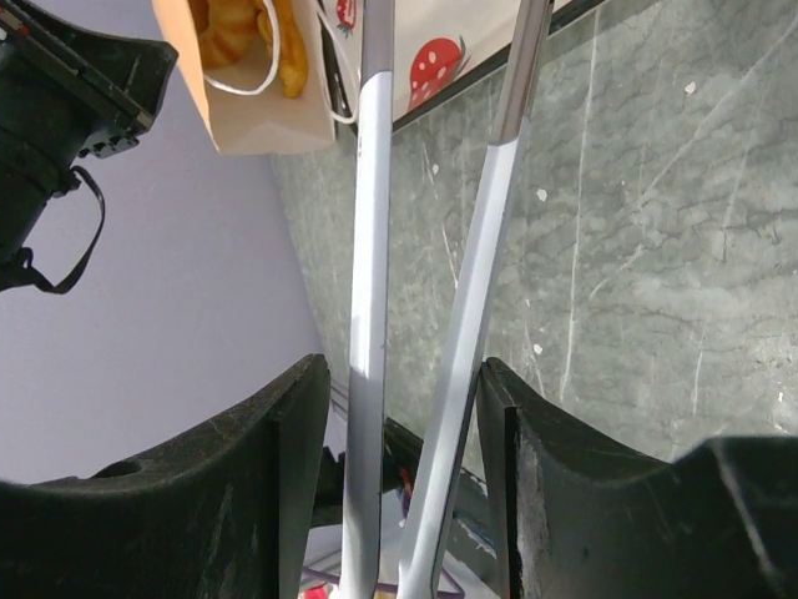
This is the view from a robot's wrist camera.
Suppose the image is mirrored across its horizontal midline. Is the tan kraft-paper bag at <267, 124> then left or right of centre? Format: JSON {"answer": "left"}
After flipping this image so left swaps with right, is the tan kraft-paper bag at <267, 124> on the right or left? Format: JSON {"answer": "right"}
